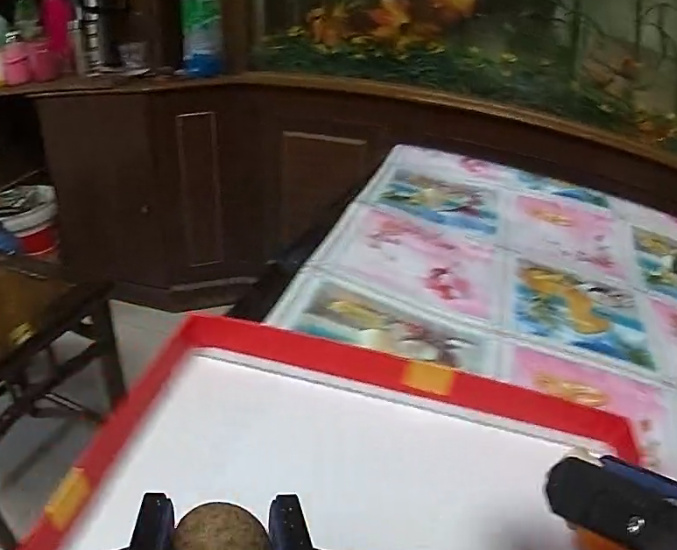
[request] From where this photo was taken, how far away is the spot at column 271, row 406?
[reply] 27.3 centimeters.
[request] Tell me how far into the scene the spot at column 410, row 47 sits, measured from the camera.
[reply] Somewhere near 131.2 centimeters.
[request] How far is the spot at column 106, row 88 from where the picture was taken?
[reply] 131.9 centimeters.
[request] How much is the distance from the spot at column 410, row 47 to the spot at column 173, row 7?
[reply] Looks like 66.7 centimeters.
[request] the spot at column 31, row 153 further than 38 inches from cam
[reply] Yes.
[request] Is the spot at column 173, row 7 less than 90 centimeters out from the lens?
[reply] No.
